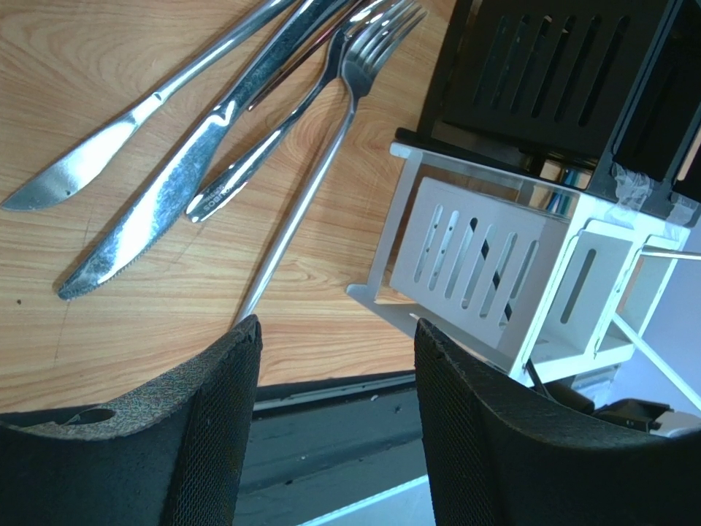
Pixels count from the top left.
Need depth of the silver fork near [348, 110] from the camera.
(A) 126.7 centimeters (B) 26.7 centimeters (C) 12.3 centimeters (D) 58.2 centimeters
B
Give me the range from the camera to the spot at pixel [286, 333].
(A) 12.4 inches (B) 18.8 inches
A
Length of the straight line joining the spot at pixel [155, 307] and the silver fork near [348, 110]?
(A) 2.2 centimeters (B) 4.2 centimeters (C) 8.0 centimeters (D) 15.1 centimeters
D
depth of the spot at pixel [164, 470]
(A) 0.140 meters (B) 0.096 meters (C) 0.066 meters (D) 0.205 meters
C
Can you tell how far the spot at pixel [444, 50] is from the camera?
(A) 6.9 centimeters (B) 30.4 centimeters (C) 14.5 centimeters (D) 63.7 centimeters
B
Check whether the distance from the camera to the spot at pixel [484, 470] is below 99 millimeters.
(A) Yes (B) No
A
